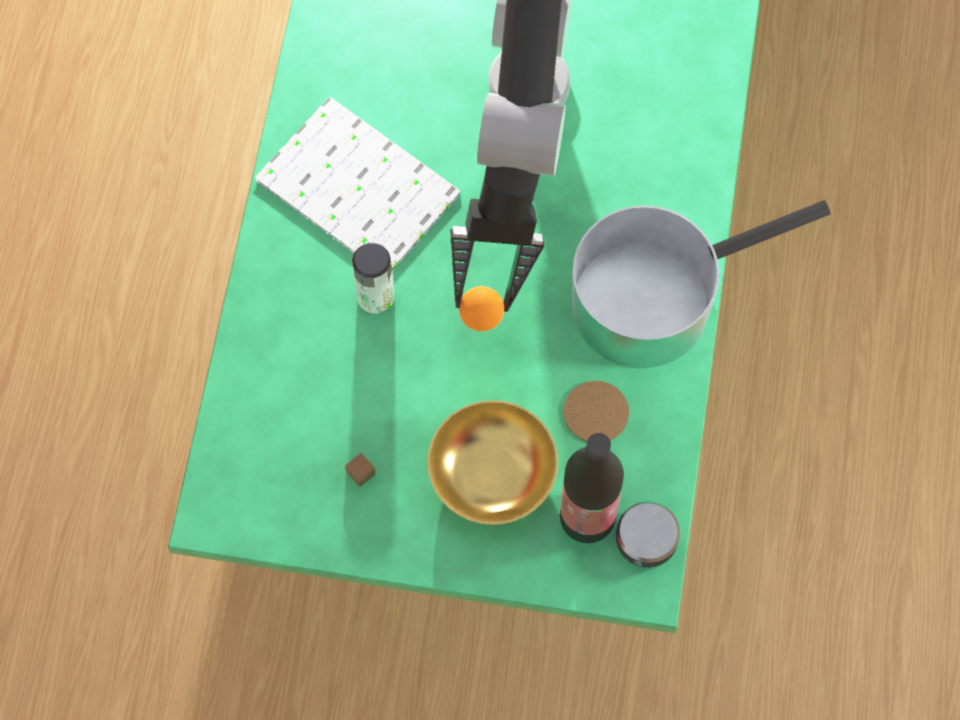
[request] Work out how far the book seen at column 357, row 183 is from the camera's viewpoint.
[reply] Approx. 2.99 m.
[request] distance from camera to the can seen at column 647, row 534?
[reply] Approx. 2.78 m.
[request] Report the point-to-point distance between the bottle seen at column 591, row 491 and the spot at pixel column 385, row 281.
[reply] Approx. 0.44 m.
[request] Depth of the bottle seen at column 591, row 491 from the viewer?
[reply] Approx. 2.62 m.
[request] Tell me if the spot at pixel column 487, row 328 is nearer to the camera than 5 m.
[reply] Yes.
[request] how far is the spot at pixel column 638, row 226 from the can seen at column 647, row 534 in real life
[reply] Approx. 0.44 m.
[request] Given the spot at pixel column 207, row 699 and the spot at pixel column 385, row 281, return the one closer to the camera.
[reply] The spot at pixel column 385, row 281.
